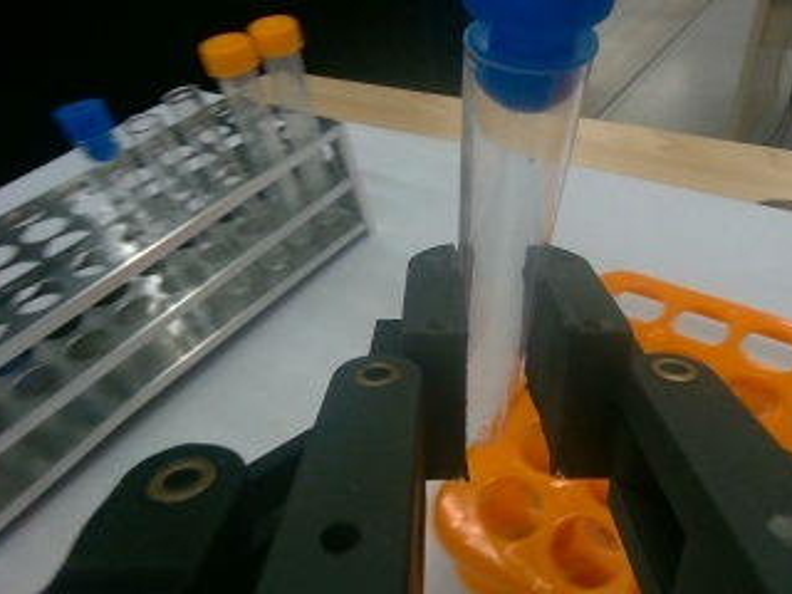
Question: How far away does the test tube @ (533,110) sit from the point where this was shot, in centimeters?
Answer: 5.7 cm.

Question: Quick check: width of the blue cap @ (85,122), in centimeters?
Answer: 1.6 cm.

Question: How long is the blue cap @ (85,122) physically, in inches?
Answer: 1.0 in.

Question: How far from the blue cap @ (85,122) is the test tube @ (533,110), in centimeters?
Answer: 21.0 cm.

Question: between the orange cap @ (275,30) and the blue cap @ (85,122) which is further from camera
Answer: The orange cap.

